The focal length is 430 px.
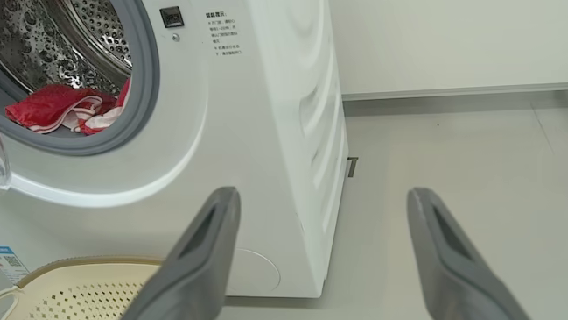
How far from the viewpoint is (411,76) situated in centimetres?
102.2

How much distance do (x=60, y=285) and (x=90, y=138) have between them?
24.7 centimetres

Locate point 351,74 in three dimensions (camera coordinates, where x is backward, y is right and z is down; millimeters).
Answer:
(-1054, 166, -209)

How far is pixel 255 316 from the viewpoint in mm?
659

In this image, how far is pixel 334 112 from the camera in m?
0.803

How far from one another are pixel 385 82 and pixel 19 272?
0.848 meters

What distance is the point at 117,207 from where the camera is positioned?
60.1 centimetres

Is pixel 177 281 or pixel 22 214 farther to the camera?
pixel 22 214

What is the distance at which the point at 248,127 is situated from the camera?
477 millimetres

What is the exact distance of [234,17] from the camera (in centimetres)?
40.8

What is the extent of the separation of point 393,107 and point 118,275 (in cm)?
79.6

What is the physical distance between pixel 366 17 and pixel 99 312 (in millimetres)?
778

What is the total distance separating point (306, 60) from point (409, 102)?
63.1 cm

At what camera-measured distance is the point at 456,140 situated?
37.93 inches

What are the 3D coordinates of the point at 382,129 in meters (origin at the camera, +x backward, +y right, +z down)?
(-1.059, 0.245, -0.076)

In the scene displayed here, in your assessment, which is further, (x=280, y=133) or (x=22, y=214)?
(x=22, y=214)

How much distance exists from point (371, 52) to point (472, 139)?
0.305 metres

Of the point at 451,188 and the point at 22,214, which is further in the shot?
the point at 451,188

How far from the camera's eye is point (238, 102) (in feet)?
1.511

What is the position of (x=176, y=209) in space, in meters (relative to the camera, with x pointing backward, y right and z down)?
(-0.577, -0.141, 0.064)

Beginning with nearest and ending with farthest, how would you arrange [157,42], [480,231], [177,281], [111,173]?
[177,281], [157,42], [111,173], [480,231]

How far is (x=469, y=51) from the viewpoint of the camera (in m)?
0.952

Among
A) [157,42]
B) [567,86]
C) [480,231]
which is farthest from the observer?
[567,86]
